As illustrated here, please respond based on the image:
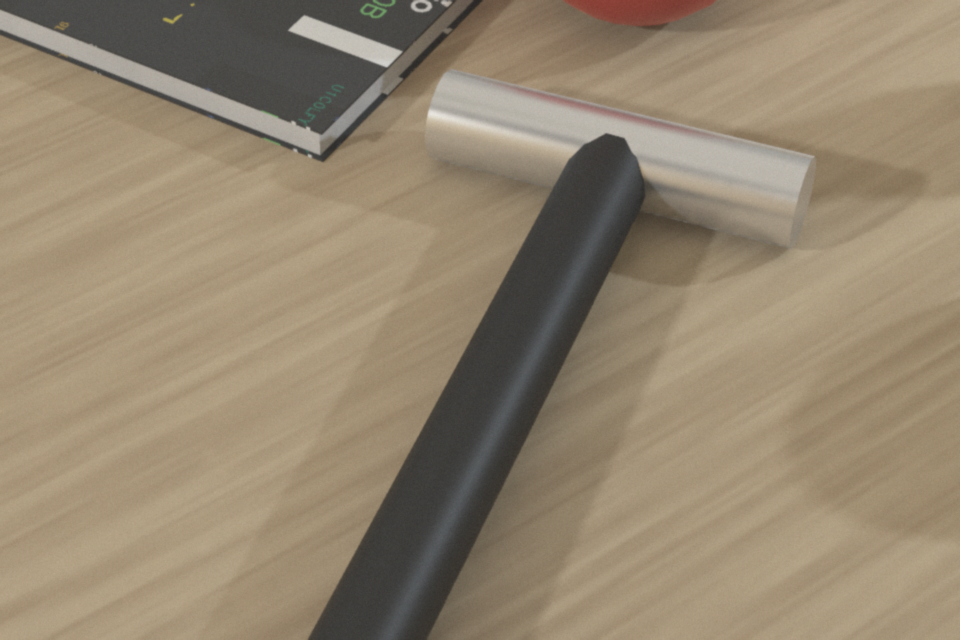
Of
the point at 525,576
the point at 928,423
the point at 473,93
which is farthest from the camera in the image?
the point at 473,93

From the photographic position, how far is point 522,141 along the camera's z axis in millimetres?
643

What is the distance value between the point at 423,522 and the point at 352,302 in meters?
0.107

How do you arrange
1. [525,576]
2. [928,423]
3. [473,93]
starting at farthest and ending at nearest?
1. [473,93]
2. [928,423]
3. [525,576]

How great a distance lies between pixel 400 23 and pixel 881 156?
0.503 feet

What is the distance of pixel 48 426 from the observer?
23.18 inches

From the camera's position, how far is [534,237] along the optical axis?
0.609 m

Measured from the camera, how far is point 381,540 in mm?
530

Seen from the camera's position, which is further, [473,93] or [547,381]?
[473,93]

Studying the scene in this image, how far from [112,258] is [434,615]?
0.551 feet

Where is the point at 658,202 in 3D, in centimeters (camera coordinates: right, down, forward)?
(5.1, -3.3, 63.7)

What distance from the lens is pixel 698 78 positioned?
69.7 cm

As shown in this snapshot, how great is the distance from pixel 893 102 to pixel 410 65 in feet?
0.491

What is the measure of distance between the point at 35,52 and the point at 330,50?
95mm

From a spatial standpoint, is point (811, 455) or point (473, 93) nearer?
point (811, 455)

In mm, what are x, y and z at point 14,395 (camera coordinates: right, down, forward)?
(-124, 20, 597)

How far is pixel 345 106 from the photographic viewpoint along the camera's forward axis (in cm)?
66.7

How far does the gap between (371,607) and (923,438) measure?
0.163 meters

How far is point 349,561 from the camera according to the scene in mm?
557

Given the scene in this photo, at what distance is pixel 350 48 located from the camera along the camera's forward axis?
0.687 metres

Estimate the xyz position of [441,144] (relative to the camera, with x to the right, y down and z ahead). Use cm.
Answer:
(-1.1, -5.1, 65.2)

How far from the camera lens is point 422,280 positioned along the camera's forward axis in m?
0.630
